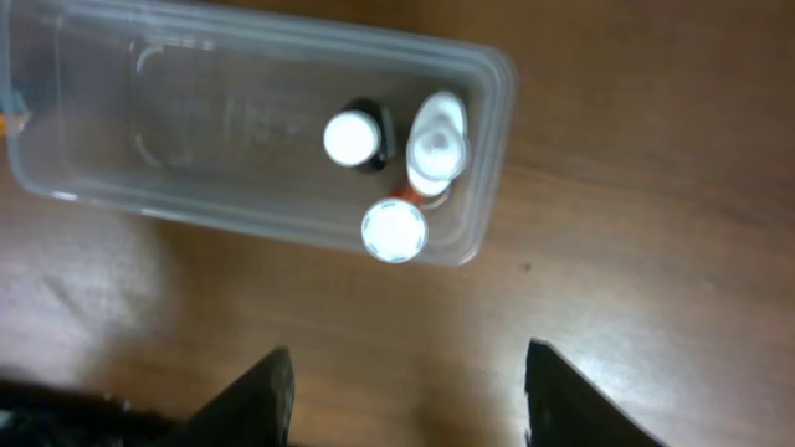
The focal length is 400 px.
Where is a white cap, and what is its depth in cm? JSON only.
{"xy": [393, 222], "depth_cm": 21.6}
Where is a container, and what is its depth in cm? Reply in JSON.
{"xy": [186, 94], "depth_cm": 34.9}
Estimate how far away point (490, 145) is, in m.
0.33
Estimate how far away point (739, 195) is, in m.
0.33
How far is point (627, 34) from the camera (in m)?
0.31
